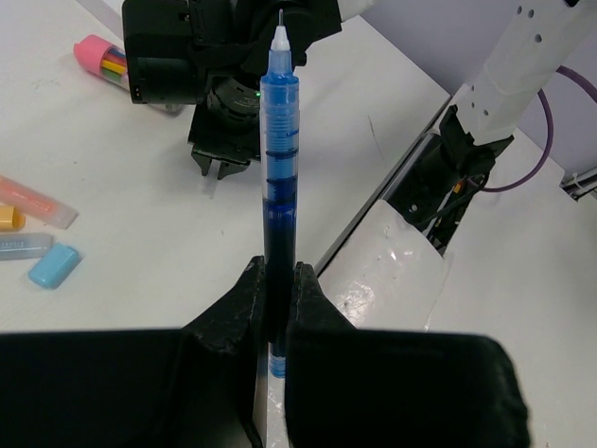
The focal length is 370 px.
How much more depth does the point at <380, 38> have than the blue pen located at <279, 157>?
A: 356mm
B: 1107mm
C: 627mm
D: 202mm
C
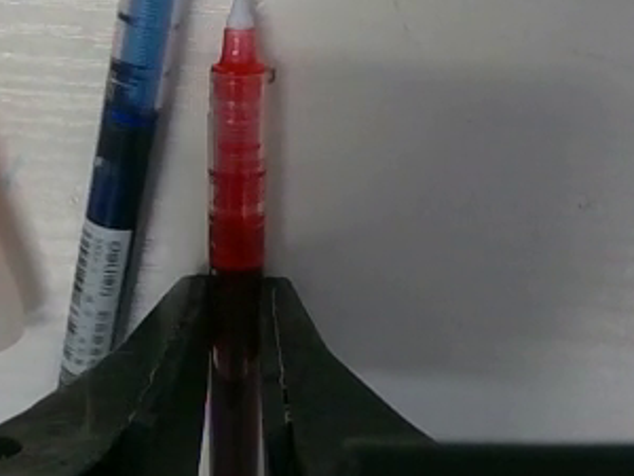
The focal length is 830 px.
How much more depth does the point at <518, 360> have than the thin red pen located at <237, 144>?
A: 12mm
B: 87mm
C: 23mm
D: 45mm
C
